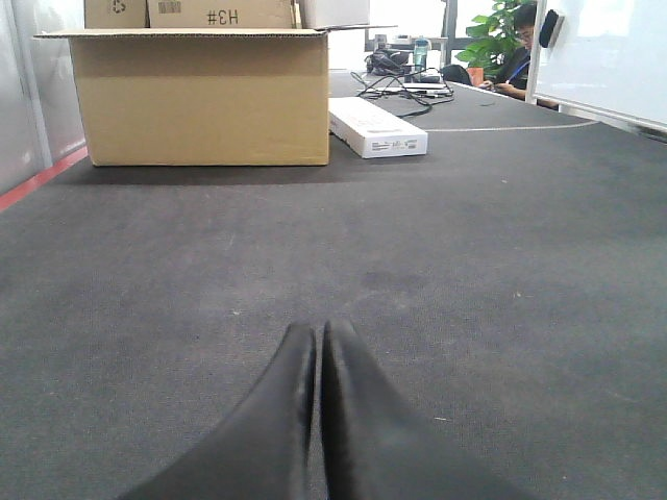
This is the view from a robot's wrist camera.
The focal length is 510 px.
> From where the camera is, is the point at column 517, row 148 the more distant one compared to the point at column 300, row 334?
Yes.
> Can you tell how far the point at column 181, row 191 is from the camera? No need to be exact.
84 cm.
> Determine whether the point at column 511, row 371 is positioned at a distance of less than 62 cm from the camera.
Yes.
> is the point at column 374, row 443 closer than 10 cm to the camera
Yes.
